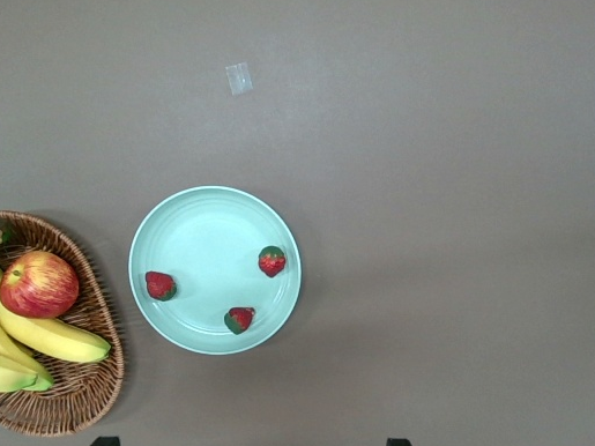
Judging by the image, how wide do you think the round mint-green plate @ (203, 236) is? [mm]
199 mm
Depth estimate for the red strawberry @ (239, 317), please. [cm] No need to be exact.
53 cm
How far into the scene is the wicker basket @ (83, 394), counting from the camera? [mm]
561 mm
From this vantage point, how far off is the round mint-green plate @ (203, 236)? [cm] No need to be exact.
53 cm
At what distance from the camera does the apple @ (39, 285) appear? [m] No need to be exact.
0.47 m
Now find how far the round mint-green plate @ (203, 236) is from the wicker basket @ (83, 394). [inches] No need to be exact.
10 in
